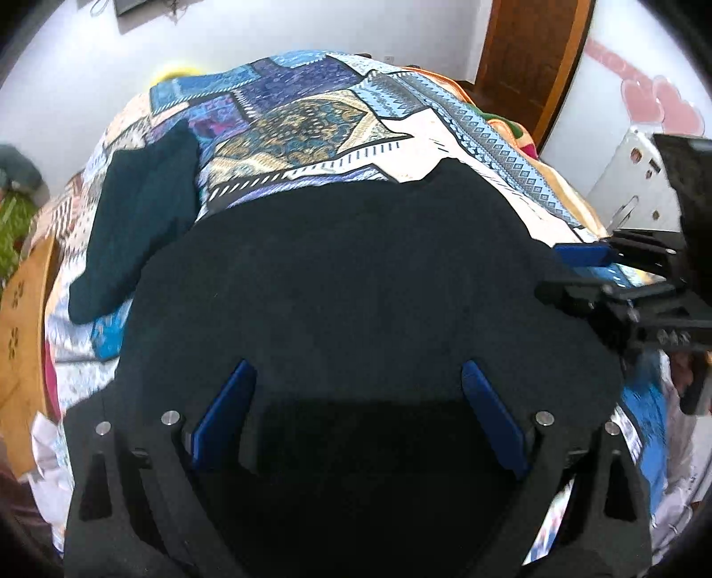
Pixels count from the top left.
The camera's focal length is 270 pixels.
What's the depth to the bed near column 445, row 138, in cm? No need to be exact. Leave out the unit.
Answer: 33
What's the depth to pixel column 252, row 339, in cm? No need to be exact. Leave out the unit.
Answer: 13
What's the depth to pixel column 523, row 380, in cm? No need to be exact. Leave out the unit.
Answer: 11
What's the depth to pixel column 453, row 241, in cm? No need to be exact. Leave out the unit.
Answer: 16
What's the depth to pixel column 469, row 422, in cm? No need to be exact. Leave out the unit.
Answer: 10
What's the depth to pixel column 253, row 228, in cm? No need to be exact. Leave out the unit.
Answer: 16
